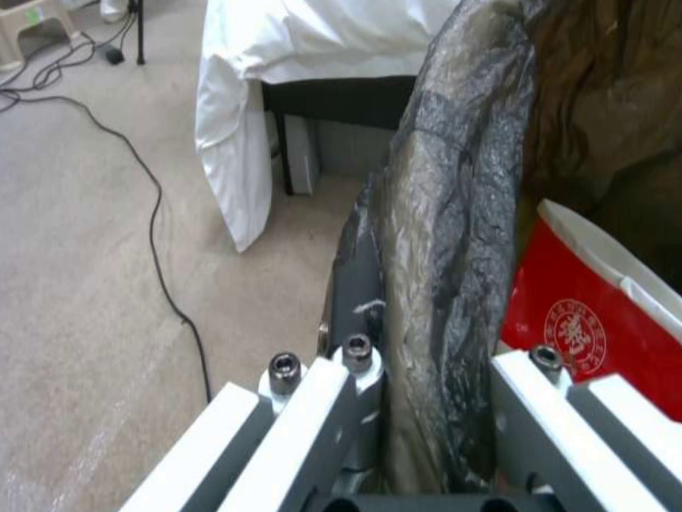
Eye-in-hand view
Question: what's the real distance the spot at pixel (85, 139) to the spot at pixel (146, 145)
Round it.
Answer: 8 inches.

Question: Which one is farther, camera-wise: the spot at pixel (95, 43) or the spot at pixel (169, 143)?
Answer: The spot at pixel (95, 43).

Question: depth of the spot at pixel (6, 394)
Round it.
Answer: 24 inches.

